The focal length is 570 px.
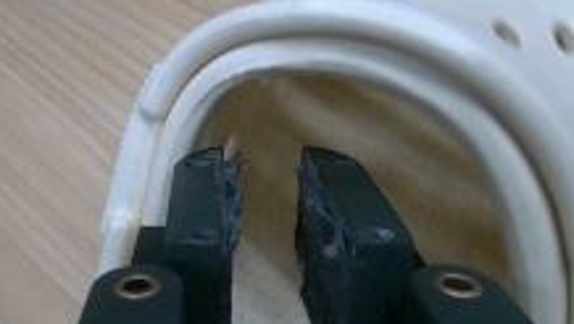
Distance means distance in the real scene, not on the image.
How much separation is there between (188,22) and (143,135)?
0.391 ft

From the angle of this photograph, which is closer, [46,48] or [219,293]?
[219,293]

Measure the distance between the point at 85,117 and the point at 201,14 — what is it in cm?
6.0

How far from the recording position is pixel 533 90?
0.286 feet

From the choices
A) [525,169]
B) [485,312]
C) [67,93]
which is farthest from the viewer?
[67,93]

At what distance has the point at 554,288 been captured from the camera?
0.301 feet

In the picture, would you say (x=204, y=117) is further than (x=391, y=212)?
Yes

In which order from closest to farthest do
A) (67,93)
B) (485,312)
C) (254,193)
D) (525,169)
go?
1. (485,312)
2. (525,169)
3. (254,193)
4. (67,93)

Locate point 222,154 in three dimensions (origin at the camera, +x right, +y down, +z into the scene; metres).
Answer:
(-0.013, -0.001, 0.109)

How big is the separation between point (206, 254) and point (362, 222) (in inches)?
0.89

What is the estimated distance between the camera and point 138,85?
0.208 m

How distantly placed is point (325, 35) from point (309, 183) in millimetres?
27

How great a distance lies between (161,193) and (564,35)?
0.082 metres

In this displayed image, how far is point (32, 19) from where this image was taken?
8.95 inches

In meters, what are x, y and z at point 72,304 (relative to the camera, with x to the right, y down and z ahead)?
(-0.068, 0.045, 0.173)

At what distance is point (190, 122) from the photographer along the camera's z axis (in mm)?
107

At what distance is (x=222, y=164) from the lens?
0.331 ft

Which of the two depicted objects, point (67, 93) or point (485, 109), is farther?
point (67, 93)

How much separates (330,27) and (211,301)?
0.147 feet

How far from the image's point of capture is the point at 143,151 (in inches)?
4.40

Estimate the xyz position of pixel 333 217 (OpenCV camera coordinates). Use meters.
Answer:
(0.007, 0.008, 0.088)

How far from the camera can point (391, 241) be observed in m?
0.079

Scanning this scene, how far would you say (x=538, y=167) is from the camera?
0.090 m
